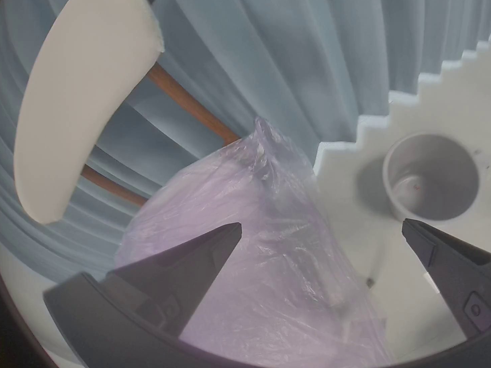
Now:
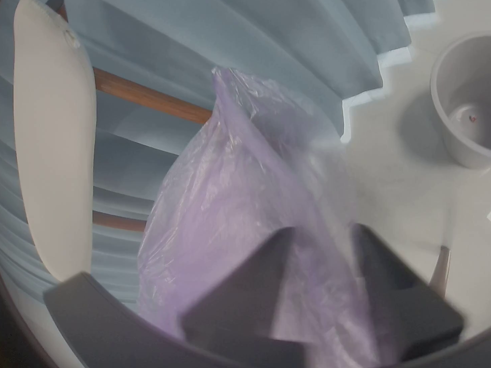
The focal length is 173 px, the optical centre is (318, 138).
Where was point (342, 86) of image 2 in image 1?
[324, 132]
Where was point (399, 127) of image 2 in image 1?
[358, 177]
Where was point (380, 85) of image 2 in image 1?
[354, 140]
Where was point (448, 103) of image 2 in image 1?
[397, 173]
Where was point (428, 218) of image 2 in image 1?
[362, 254]
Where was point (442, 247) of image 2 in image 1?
[369, 279]
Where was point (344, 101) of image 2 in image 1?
[321, 143]
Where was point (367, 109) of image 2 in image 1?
[337, 155]
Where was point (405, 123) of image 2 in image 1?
[363, 175]
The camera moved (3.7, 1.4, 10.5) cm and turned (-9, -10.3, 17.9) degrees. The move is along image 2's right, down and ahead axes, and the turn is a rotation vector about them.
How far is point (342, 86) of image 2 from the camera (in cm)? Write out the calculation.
Same point in image 1: (324, 132)
Lens distortion: small
Corrected for the turn = (324, 132) rotated by (9, 10.3, -17.9) degrees = (349, 98)
Parallax in y = 98 − 86 = 12 px
Pixels from centre = 98 − 138 = -40 px
Depth = (focal length × move down − pixels from centre × move ahead) / parallax = (173 × 1.4 − (-40) × 10.5) / 12 = (242.2 − (-420)) / 12 = 662.2 / 12 = 55.2 cm
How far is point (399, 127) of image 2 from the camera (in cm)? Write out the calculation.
Same point in image 1: (358, 177)
Lens distortion: too large to triangulate
Depth by eye ≈ 50.0 cm
